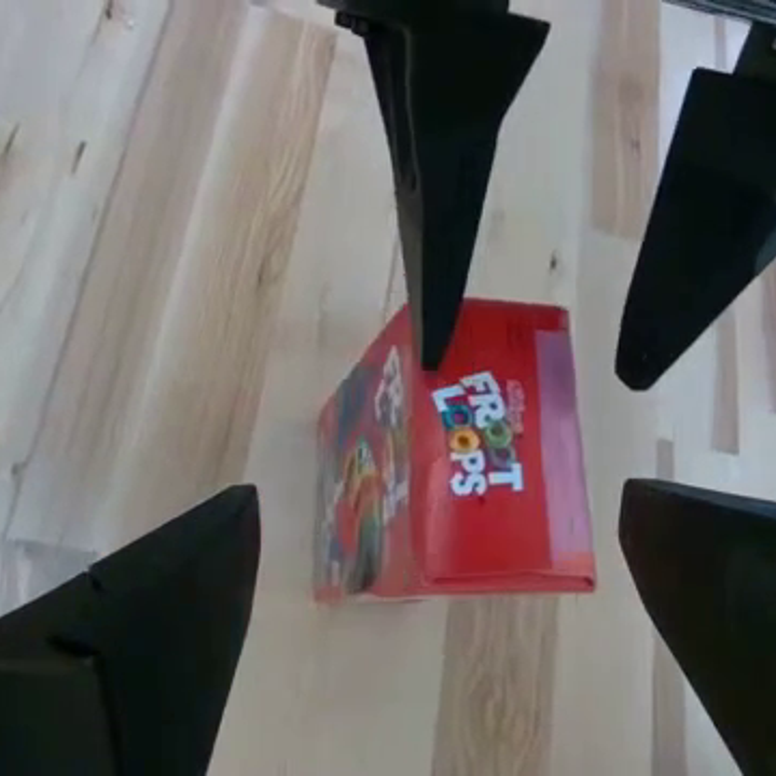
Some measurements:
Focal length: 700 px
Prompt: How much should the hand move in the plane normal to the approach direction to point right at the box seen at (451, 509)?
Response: 0.3in right, then 0.9in down

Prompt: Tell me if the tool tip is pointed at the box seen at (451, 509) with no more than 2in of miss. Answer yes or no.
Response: Yes

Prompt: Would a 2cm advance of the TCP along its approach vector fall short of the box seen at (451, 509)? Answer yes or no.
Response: Yes

